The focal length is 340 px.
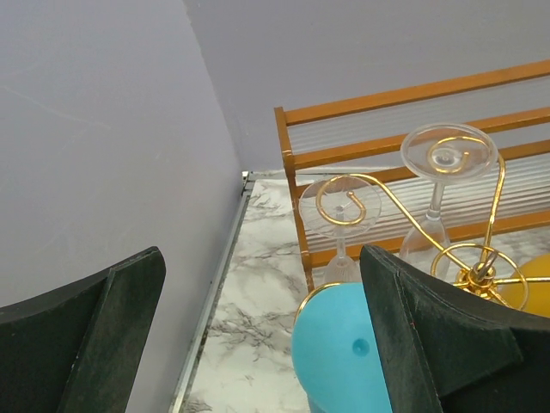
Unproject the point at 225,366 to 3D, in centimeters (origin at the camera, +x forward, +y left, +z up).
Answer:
(52.3, 8.2, -24.3)

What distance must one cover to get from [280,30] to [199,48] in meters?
0.154

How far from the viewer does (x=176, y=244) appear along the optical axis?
0.539 meters

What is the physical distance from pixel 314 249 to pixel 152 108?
0.303 m

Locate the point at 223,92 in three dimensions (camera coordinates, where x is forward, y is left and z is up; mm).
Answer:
(676, 109, 238)

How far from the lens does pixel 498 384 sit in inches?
2.37

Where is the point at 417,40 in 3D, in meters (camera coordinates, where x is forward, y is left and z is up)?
(0.544, -0.227, 0.277)

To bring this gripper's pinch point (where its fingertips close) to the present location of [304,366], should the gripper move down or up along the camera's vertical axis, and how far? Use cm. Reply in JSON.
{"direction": "down", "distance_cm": 6.5}

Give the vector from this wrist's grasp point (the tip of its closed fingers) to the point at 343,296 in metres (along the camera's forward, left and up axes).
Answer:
(0.050, -0.046, -0.032)

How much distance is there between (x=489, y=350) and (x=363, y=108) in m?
0.389

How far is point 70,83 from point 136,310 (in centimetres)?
32.1

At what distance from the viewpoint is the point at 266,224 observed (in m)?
0.700

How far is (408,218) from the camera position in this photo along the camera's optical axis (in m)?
0.255

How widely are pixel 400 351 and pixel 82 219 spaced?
13.99 inches

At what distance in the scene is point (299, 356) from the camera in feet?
0.598

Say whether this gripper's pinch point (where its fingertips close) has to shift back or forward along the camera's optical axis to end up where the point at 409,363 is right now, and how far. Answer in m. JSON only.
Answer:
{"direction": "back", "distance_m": 0.052}

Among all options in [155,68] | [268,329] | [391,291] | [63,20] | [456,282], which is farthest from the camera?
[268,329]

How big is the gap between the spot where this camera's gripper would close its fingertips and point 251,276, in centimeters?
48.5

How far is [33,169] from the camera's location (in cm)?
30.3

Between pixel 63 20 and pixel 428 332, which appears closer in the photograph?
pixel 428 332

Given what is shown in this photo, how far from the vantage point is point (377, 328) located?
5.00 inches

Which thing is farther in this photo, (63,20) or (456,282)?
(63,20)

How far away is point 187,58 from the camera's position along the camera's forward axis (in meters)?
0.570

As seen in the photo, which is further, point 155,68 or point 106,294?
point 155,68

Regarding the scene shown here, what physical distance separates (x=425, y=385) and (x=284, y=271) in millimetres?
536

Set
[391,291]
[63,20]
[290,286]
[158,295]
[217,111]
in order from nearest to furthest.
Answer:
[391,291], [158,295], [63,20], [290,286], [217,111]

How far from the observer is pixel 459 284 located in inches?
8.66
